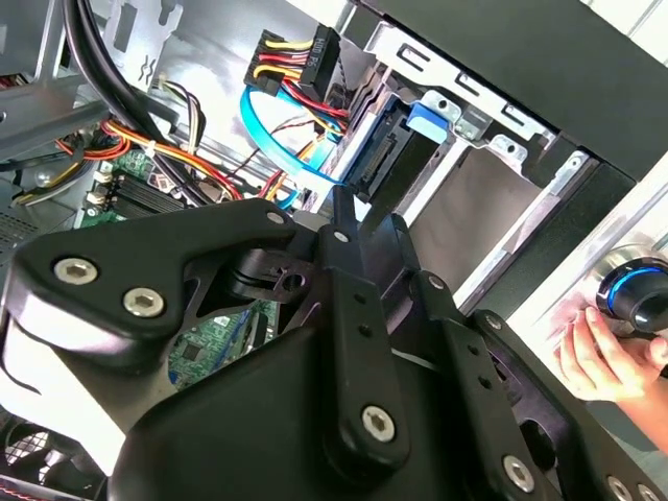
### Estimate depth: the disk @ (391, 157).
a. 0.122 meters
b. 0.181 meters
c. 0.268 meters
b

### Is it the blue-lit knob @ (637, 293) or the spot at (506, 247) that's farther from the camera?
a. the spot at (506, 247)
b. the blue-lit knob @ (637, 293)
b

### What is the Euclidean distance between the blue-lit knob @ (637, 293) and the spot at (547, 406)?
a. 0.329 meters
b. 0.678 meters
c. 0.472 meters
a

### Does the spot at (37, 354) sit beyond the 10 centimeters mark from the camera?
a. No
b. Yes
a

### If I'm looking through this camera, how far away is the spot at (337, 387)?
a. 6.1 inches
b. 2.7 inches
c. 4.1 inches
b

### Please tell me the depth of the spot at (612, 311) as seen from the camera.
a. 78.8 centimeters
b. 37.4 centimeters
b

